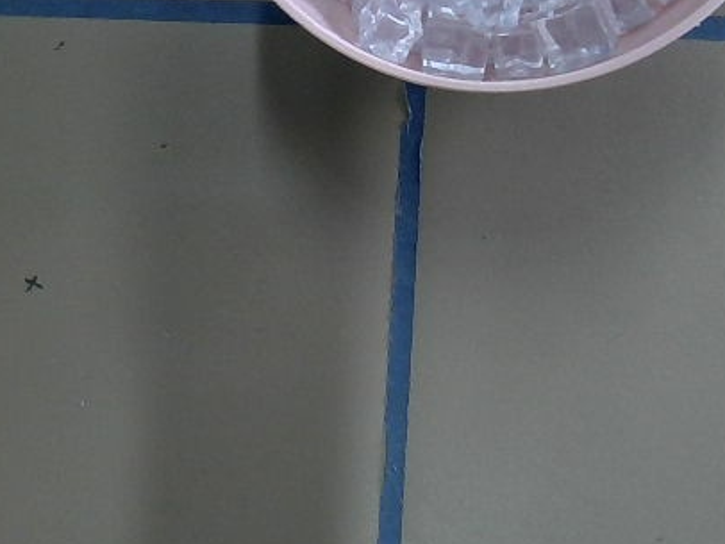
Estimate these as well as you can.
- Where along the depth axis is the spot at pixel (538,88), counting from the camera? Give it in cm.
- 26.1 cm
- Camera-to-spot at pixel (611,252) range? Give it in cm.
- 35.3 cm
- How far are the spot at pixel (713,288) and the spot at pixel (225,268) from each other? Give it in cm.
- 21.3 cm
